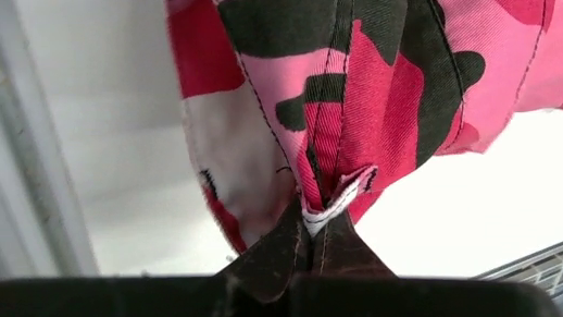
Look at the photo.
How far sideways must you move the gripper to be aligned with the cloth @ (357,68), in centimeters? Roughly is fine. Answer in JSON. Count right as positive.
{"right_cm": 1}
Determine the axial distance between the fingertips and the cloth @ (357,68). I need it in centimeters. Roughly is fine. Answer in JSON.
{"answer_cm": 2}
